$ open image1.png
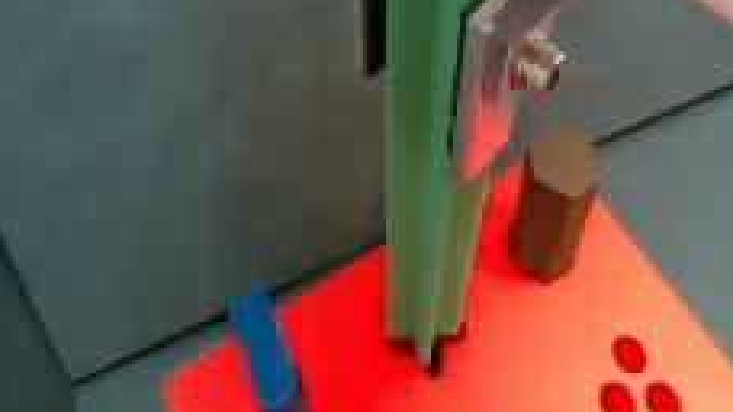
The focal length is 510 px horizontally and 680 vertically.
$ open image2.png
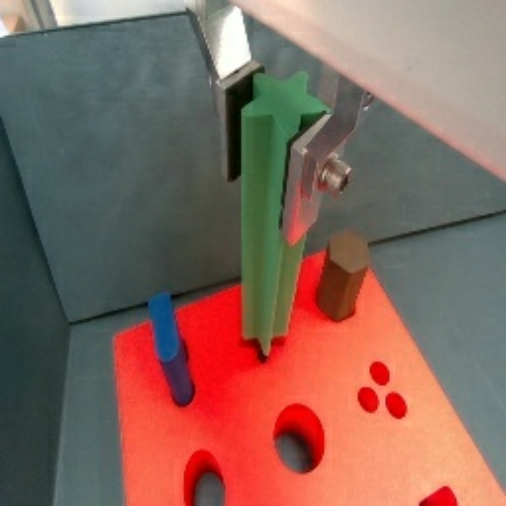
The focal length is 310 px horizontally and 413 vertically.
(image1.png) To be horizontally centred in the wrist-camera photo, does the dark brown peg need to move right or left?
left
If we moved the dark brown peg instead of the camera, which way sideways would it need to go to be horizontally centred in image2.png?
left
